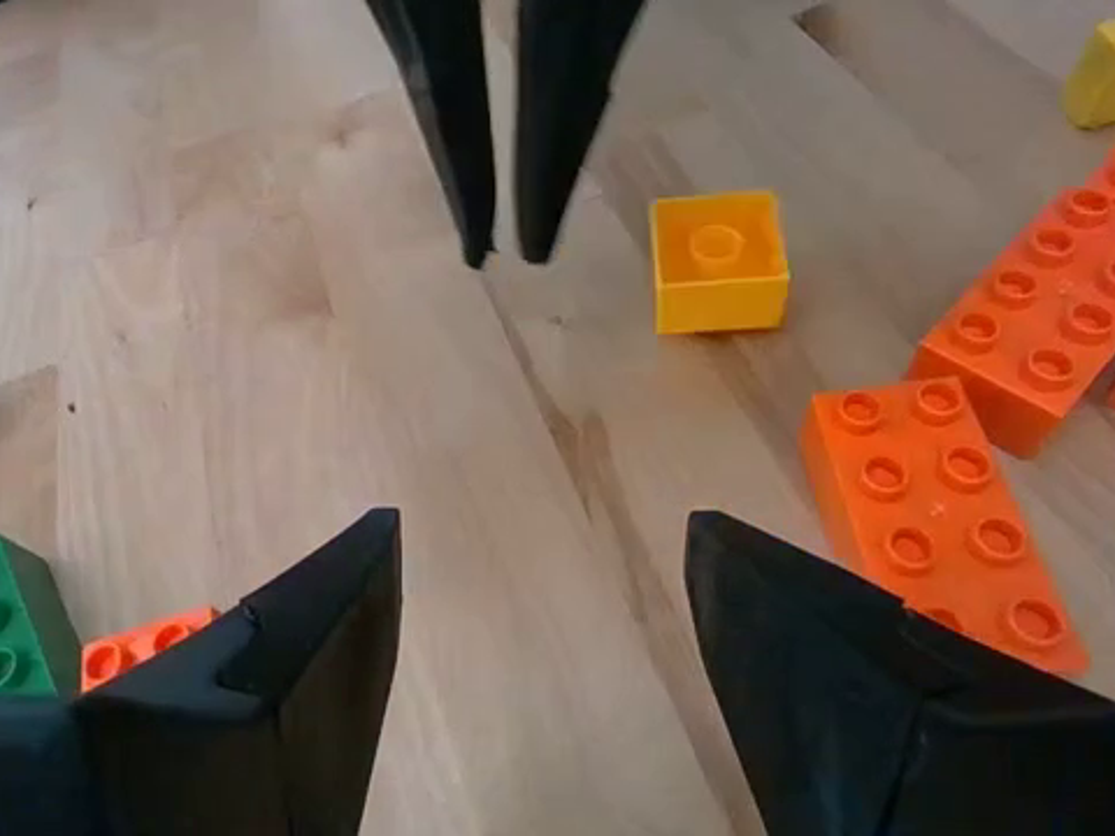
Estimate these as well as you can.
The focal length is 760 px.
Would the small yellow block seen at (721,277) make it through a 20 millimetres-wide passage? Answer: nope
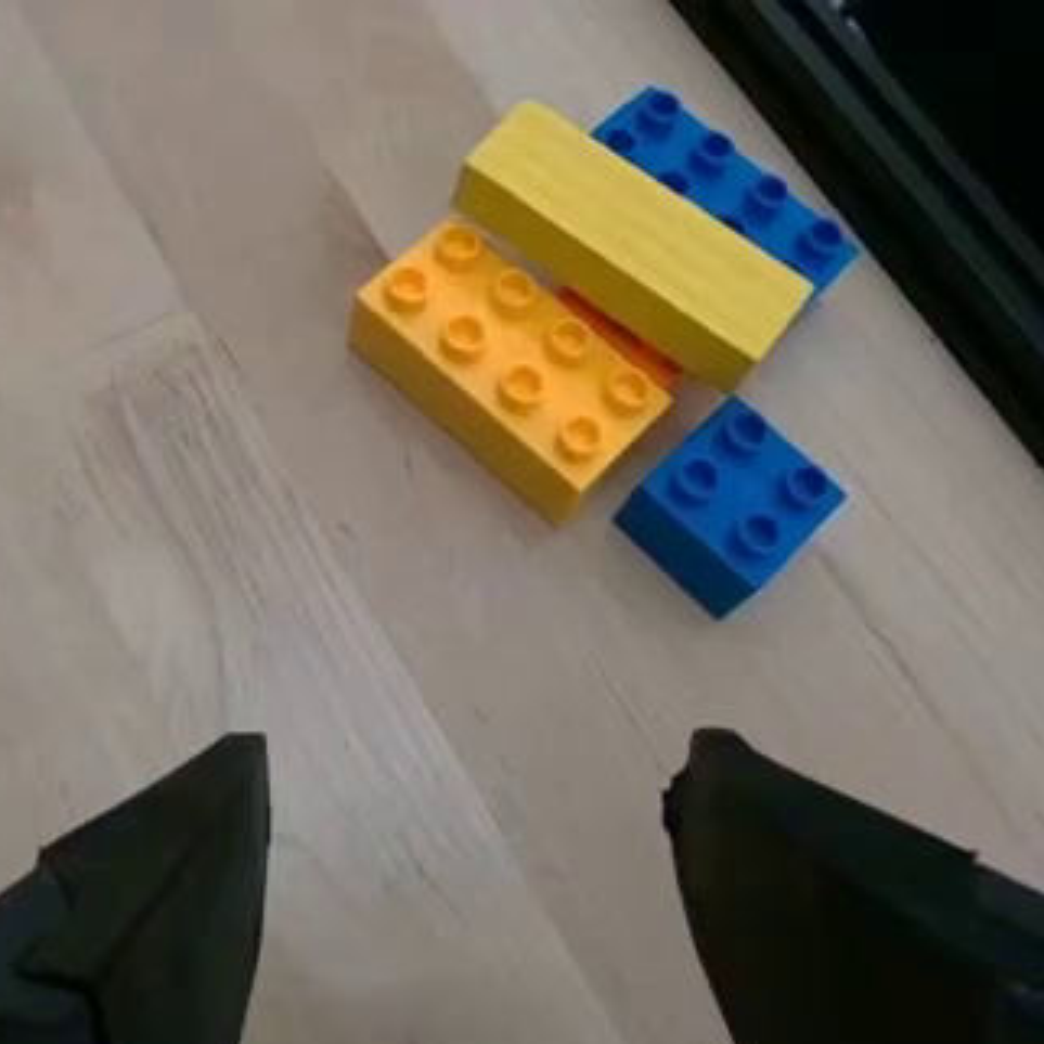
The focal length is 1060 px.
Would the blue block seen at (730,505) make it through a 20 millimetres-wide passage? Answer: nope
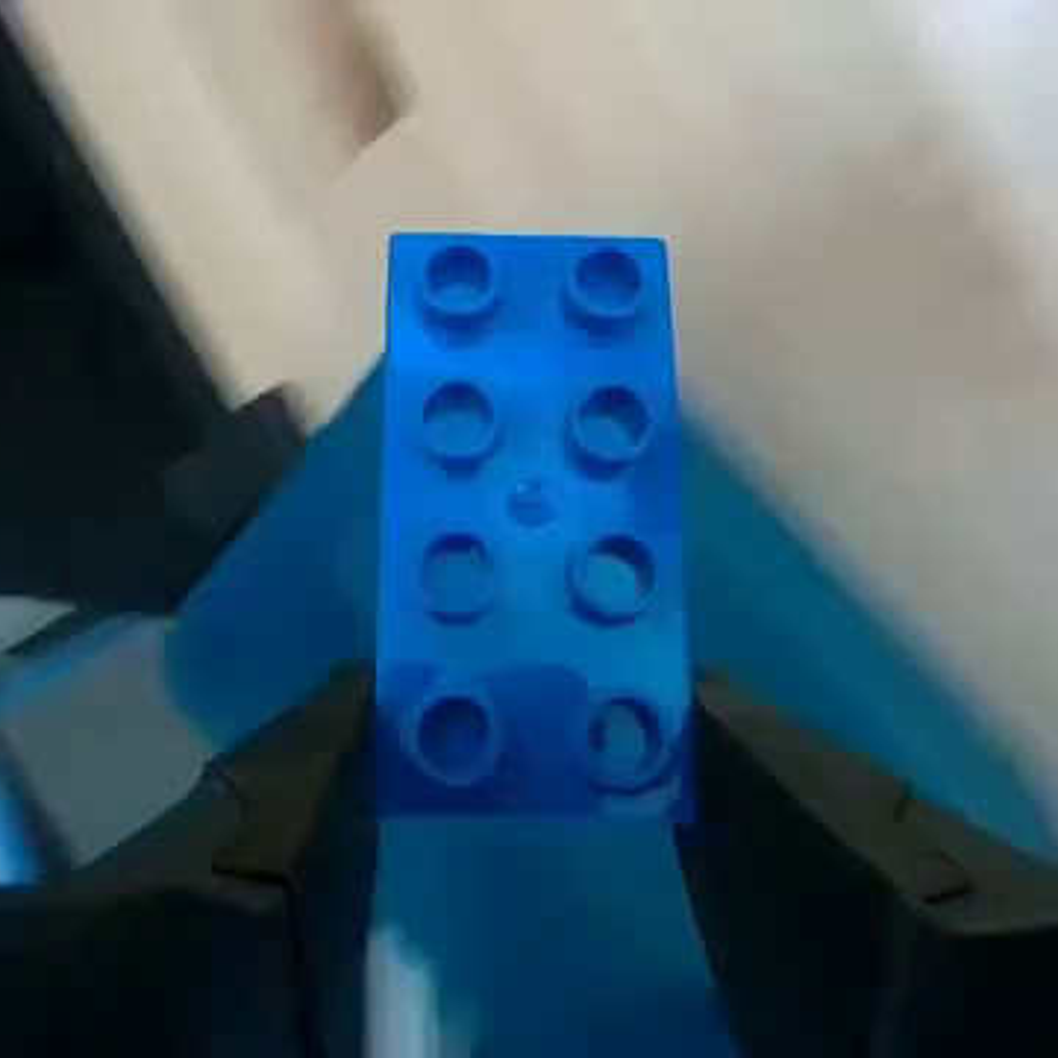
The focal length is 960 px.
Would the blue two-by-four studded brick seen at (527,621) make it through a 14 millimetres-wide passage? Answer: nope
